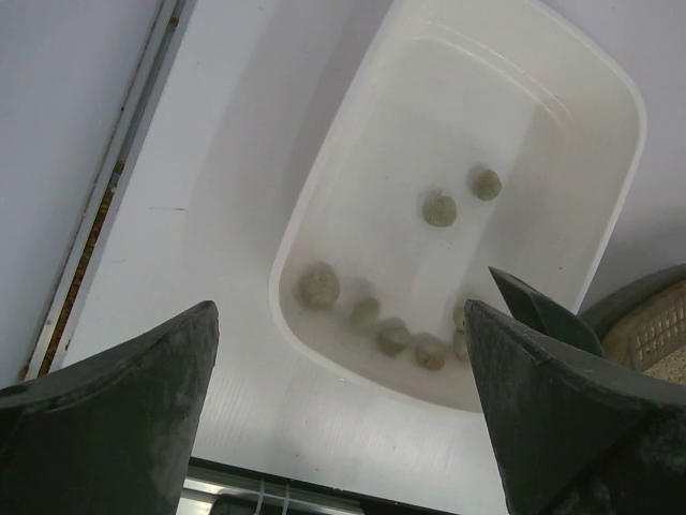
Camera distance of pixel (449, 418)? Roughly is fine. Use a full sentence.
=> The z-distance from the camera to pixel (449, 418) is 46 cm.
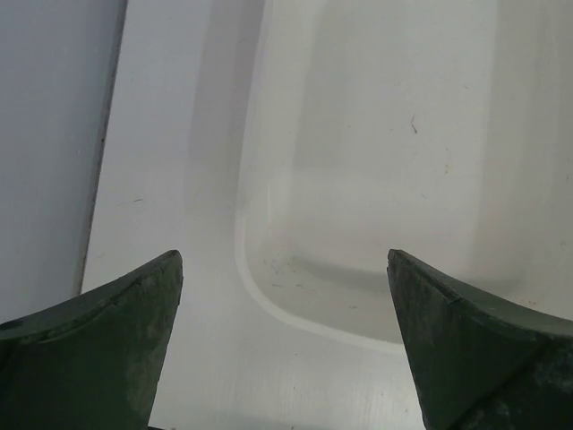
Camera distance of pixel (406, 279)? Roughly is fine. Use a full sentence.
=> The z-distance from the camera to pixel (406, 279) is 13 cm.
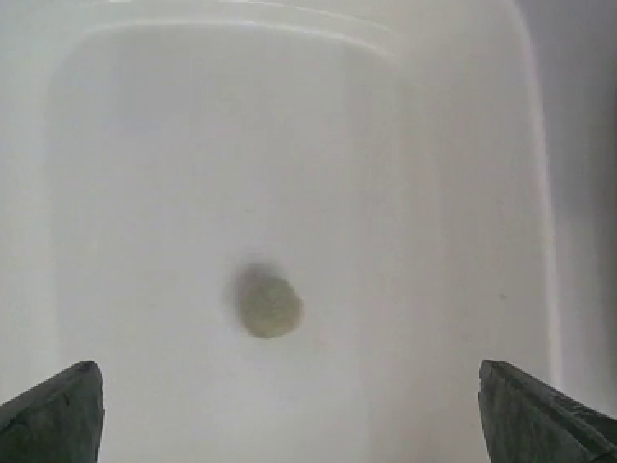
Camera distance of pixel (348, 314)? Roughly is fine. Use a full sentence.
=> The z-distance from the camera to pixel (348, 314) is 38 cm.
